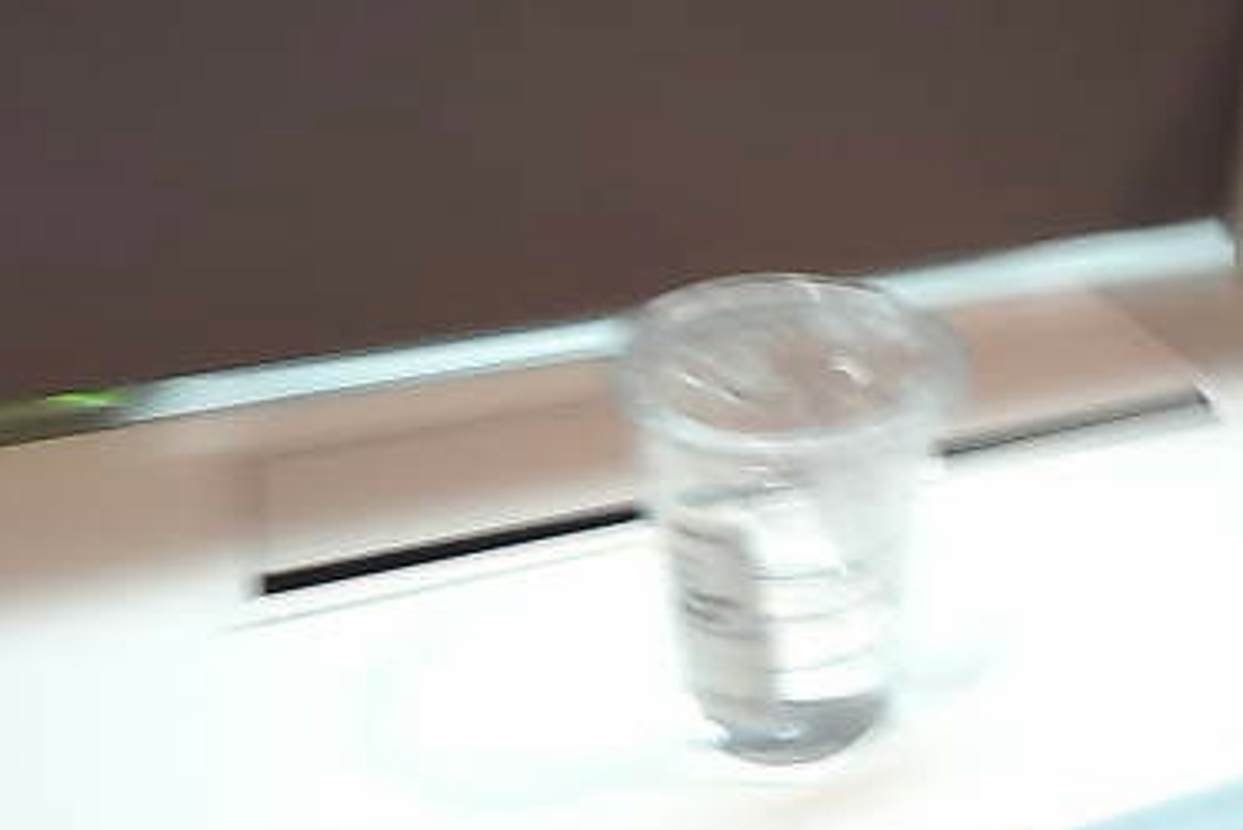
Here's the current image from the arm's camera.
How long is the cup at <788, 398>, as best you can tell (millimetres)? I make the cup at <788, 398> about 126 mm.
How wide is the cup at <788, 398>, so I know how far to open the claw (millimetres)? It's about 71 mm across.
